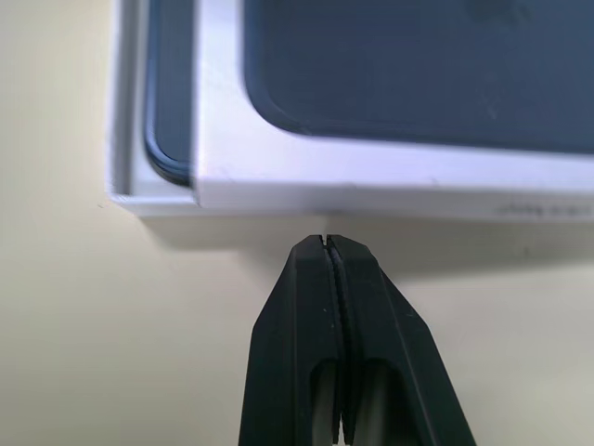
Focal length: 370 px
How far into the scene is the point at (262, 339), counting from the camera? 6.3 centimetres or so.
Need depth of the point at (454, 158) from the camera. Around 9.3 centimetres.
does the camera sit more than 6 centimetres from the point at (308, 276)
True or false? True.
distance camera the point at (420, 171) I'd estimate 9.0 centimetres.
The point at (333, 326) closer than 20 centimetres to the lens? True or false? True.
